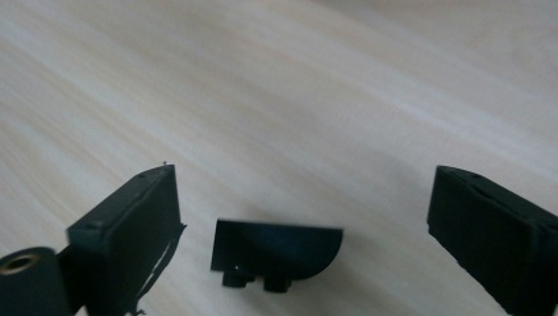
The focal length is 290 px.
The scene depth at the small black half-round block at (277, 254) is 4 inches.
Looking at pixel (36, 104) and pixel (204, 256), the one further back is pixel (36, 104).
Comparing pixel (44, 175) with pixel (537, 112), the nearer to the camera is pixel (537, 112).
From the viewpoint of this photo, pixel (287, 136) is 6 inches away.
In camera coordinates, pixel (246, 123) has a depth of 6 inches.
The real-world distance between pixel (44, 175) and the small black half-round block at (277, 254) is approximately 6 inches.
